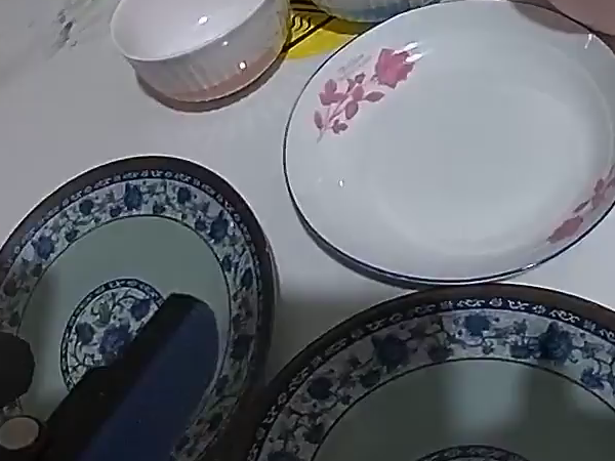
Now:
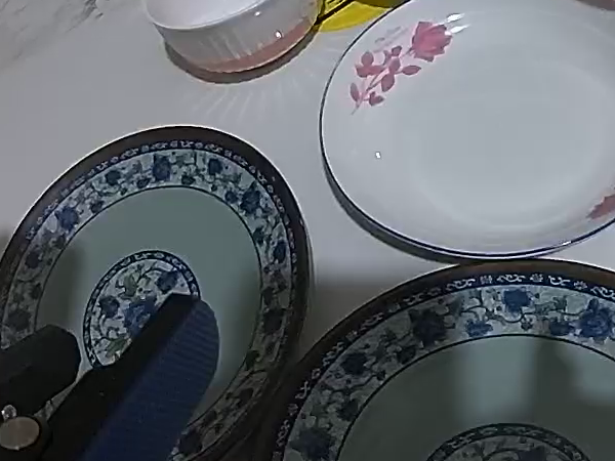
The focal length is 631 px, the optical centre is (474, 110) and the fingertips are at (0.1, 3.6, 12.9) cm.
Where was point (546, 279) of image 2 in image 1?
[506, 303]
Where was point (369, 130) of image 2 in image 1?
[333, 158]
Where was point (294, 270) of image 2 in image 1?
[260, 297]
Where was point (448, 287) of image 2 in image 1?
[410, 312]
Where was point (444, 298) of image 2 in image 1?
[406, 324]
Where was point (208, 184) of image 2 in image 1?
[178, 213]
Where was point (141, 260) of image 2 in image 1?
[115, 288]
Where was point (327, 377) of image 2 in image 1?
[294, 402]
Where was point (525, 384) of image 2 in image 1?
[487, 407]
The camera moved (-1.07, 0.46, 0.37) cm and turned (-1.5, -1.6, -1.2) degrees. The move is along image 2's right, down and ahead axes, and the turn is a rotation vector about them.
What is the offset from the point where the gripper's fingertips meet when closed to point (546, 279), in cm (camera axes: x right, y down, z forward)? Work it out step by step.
Same point in image 1: (506, 303)
Lens distortion: too large to triangulate
Depth ≈ 23.9 cm
Right of the camera ≈ 2.8 cm
Down from the camera ≈ 6.6 cm
From the fingertips = (right, down, depth) - fingertips = (2.8, 6.6, 23.9) - (0.1, 3.6, 12.9) = (2.7, 3.0, 11.0) cm
If I closed now, would that point be between the fingertips? no
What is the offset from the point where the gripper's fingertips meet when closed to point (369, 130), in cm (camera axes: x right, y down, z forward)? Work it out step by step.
Same point in image 1: (333, 158)
Lens distortion: too large to triangulate
Depth ≈ 31.3 cm
Right of the camera = (x - centre x) * depth / focal length = (369 - 474) * 31.3 / 631 = -5.2 cm
Down from the camera = (y - centre y) * depth / focal length = (130 - 110) * 31.3 / 631 = 1.0 cm
From the fingertips = (right, down, depth) - fingertips = (-5.2, 1.0, 31.3) - (0.1, 3.6, 12.9) = (-5.3, -2.6, 18.4) cm
If I closed now, would that point be between the fingertips? no
